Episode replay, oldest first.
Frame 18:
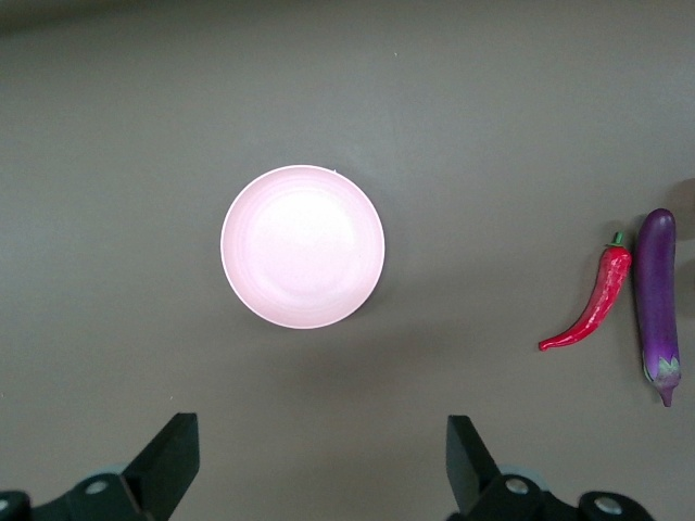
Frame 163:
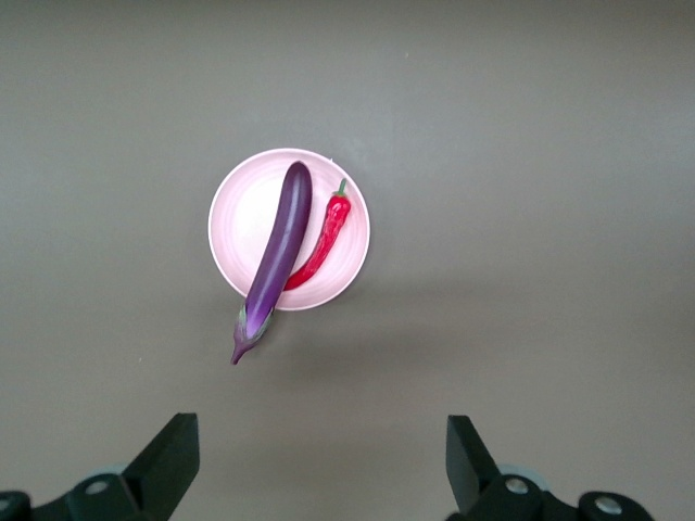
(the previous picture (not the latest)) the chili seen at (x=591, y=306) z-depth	53 cm
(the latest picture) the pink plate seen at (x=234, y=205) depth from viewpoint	52 cm
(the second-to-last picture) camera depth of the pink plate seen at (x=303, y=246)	52 cm
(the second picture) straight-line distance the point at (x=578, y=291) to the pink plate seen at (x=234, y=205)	46 cm
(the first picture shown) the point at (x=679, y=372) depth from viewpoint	51 cm
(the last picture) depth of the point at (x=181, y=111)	52 cm
